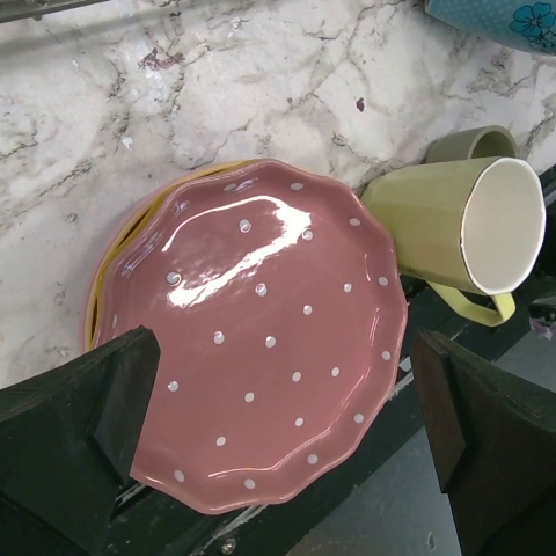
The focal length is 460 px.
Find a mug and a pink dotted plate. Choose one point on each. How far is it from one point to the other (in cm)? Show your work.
Mug: pixel (474, 234), depth ≈ 29.2 cm
Pink dotted plate: pixel (260, 272), depth ≈ 25.9 cm
Difference across the image ≈ 13.7 cm
Depth difference = 29.2 − 25.9 = 3.3 cm
Straight-line distance = √(difference across the image² + depth difference²) = √(13.7² + 3.3²) = 14.1 cm
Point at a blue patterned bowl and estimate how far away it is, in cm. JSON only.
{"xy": [546, 28], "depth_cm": 30.7}
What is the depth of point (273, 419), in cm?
27.8
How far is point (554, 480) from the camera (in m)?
0.07
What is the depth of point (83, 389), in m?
0.10
